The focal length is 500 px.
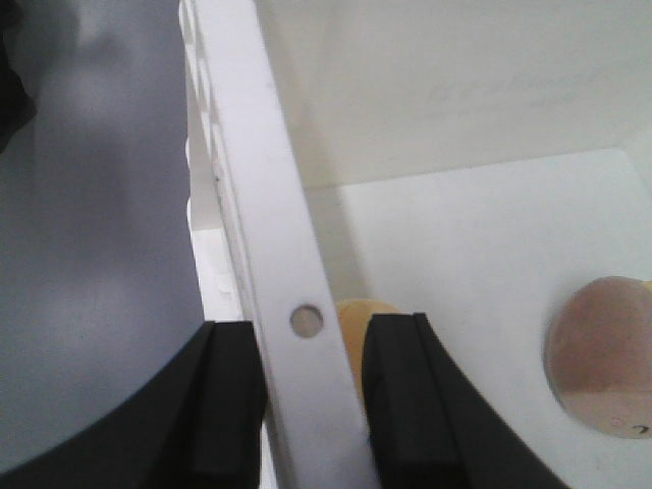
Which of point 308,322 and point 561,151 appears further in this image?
point 561,151

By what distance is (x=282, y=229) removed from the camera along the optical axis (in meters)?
0.101

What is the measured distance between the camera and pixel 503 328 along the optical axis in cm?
33.6

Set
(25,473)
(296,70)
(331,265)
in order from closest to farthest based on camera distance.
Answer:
(25,473), (296,70), (331,265)

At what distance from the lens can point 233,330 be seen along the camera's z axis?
10.0cm

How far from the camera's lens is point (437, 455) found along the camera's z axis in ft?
0.227

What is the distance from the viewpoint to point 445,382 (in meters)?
0.084

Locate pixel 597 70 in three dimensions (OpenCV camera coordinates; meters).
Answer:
(0.173, -0.093, 0.310)

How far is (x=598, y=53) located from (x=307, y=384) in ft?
0.946

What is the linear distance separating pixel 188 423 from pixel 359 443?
0.029 meters

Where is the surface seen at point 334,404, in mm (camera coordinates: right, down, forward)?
(4, 32, 89)

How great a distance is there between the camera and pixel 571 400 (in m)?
0.305

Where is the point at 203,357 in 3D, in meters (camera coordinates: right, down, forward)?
(-0.020, 0.025, 0.092)

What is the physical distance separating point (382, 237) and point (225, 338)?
0.264 m

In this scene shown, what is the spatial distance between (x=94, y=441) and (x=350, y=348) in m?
0.249

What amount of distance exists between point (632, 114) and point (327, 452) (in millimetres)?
388

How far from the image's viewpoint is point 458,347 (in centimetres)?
32.9

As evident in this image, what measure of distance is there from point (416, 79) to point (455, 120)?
0.218 feet

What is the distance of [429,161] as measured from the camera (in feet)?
1.196

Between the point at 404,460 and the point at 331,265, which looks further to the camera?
the point at 331,265

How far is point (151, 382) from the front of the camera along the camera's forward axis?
0.273 ft

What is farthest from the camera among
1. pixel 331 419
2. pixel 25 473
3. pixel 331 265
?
pixel 331 265
